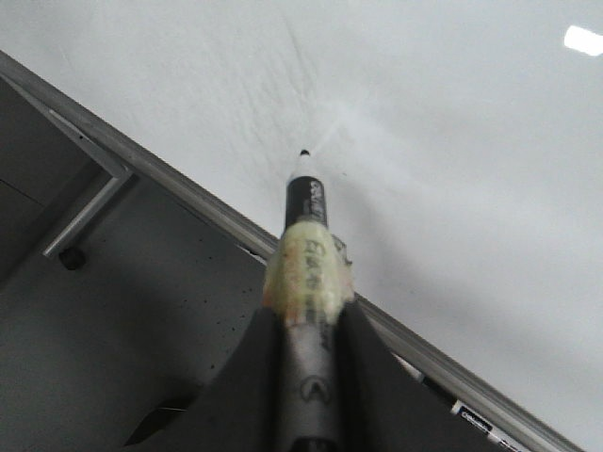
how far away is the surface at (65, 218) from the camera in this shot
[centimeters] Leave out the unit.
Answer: 132
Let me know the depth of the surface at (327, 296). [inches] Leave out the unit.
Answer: 5
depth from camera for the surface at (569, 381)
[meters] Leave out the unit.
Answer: 0.23
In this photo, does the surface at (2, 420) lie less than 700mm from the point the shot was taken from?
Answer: no
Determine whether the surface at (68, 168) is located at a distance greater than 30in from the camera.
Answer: yes
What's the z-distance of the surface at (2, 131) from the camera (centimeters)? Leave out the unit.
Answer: 105
